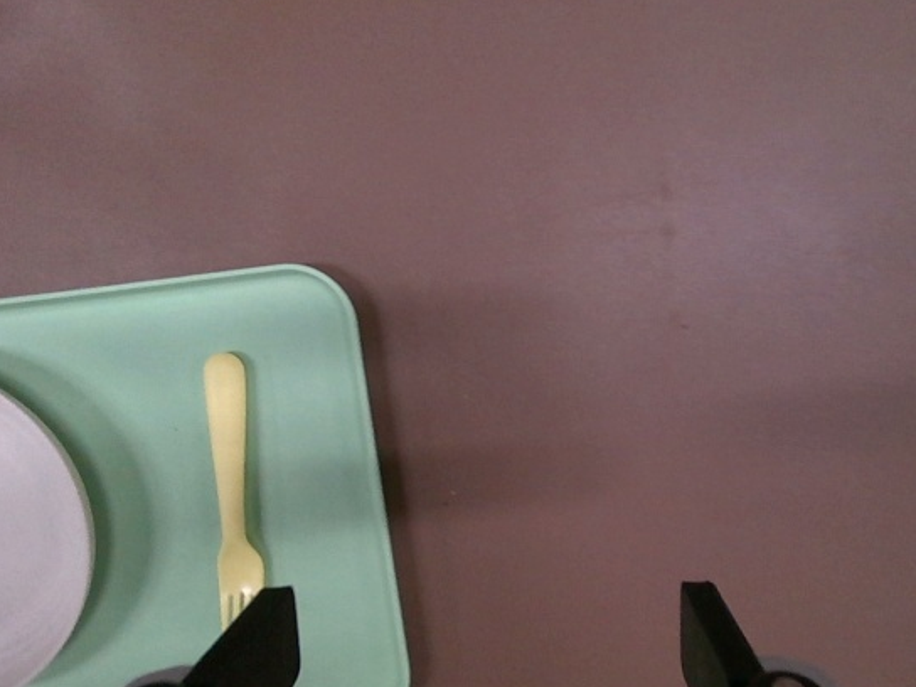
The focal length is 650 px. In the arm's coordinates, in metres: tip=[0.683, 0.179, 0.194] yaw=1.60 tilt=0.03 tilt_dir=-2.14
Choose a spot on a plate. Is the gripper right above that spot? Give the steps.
Plate: pixel (24, 539)
Spot straight below the gripper: (518, 429)
Gap right in the image ≈ -0.277 m
Gap up in the image ≈ -0.058 m
Image right, in the arm's axes = (cos(yaw), sin(yaw)) = (cos(1.60), sin(1.60)) = (-0.029, 1.000)
Image up, in the arm's axes = (-sin(yaw), cos(yaw)) = (-1.000, -0.029)
Move = gap right × image right + gap up × image up = -0.277 × (-0.029, 1.000) + (-0.058) × (-1.000, -0.029) = (0.066, -0.275) m
Target = tip + move = (0.683, 0.179) + (0.066, -0.275) = (0.749, -0.096) m
Distance to move = √(0.066² + (-0.275)²) = 0.283 m
Lined up (within 0.02 m)? 0.283 ≥ 0.02, so no
